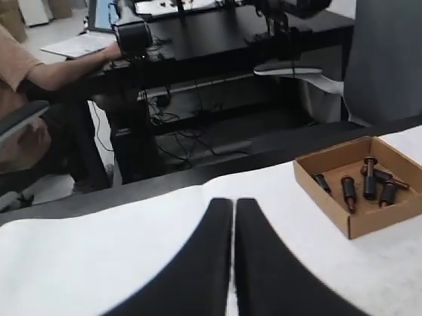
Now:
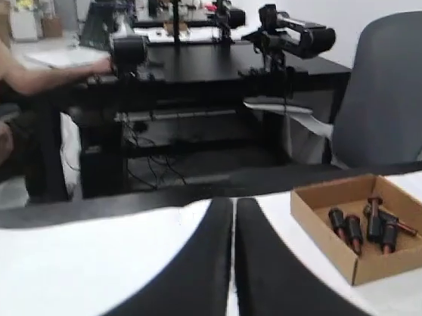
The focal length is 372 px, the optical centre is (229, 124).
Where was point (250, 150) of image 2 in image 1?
[271, 111]
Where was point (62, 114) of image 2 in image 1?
[88, 101]
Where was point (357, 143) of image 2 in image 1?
[368, 96]
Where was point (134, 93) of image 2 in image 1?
[149, 76]
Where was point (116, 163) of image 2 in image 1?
[144, 142]
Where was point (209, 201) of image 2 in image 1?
[223, 177]
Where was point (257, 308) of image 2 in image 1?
on the gripper
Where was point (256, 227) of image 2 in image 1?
on the gripper
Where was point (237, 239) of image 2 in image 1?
on the gripper
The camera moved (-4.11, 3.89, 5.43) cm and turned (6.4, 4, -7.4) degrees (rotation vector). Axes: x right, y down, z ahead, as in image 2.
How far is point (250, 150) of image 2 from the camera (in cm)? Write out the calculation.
Same point in image 1: (271, 111)
Lens distortion: small
Without the rotation = (271, 111) rotated by (-6.4, -4, 7.4) degrees = (244, 156)
Parallax in x = 244 - 250 = -6 px, too small to triangulate
Depth: about 228.3 cm
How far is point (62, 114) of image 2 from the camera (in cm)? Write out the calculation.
Same point in image 1: (88, 101)
Lens distortion: small
Without the rotation = (88, 101) rotated by (-6.4, -4, 7.4) degrees = (60, 122)
Parallax in y = 122 - 114 = 8 px, too small to triangulate
Depth: about 123.5 cm
